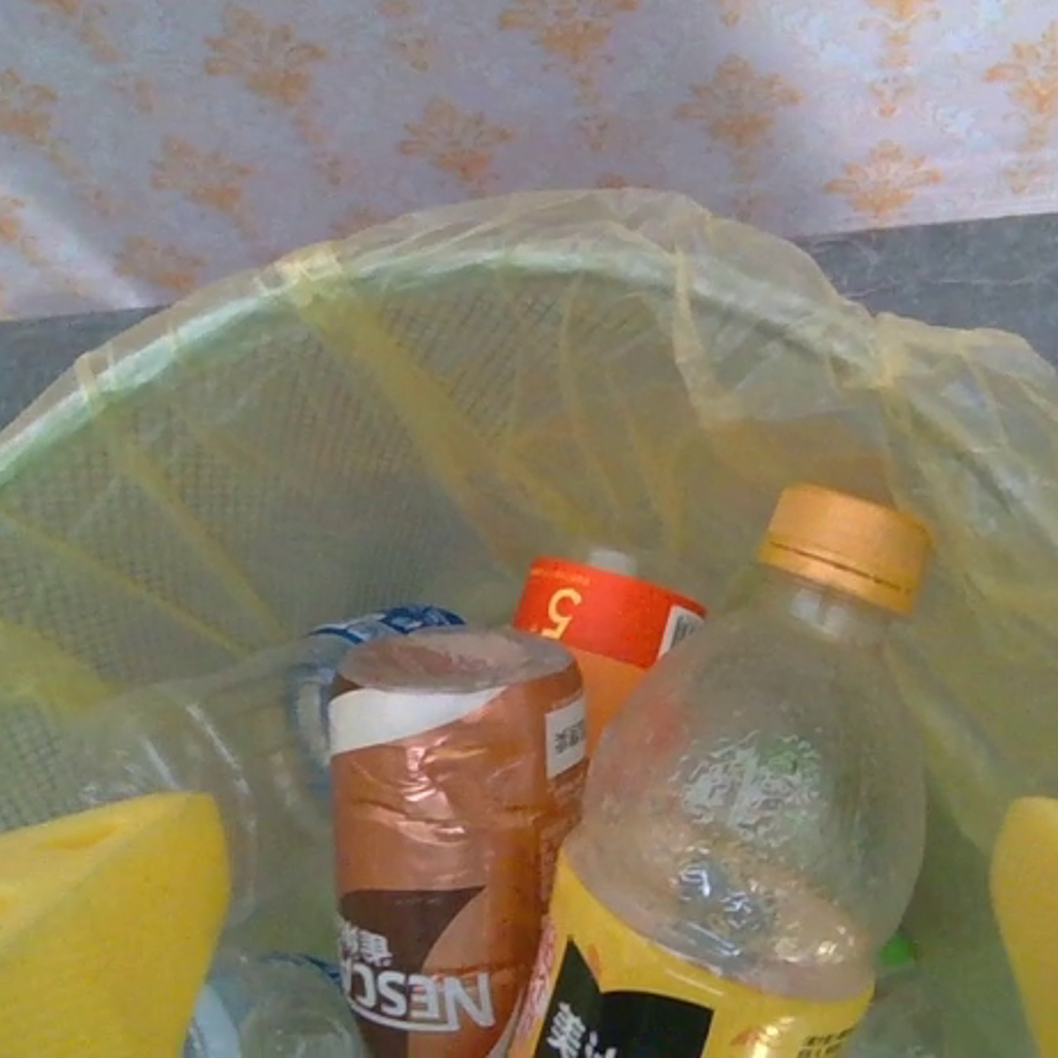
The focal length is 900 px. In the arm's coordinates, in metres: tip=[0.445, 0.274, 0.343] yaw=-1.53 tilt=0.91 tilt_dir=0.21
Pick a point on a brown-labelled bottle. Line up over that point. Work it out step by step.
Brown-labelled bottle: at (448, 852)
Where the gripper would land: (695, 868)
Error right in the image ≈ -0.053 m
Error up in the image ≈ 0.004 m
Image right, in the arm's axes = (cos(yaw), sin(yaw)) = (cos(-1.53), sin(-1.53)) = (0.041, -0.999)
Image up, in the arm's axes = (-sin(yaw), cos(yaw)) = (0.999, 0.041)
Move = error right × image right + error up × image up = -0.053 × (0.041, -0.999) + 0.004 × (0.999, 0.041) = (0.002, 0.053) m
Goal = tip + move = (0.445, 0.274) + (0.002, 0.053) = (0.447, 0.327) m
Length of the move = √(0.002² + 0.053²) = 0.053 m
Lined up already (within 0.02 m)? 0.053 ≥ 0.02, so no
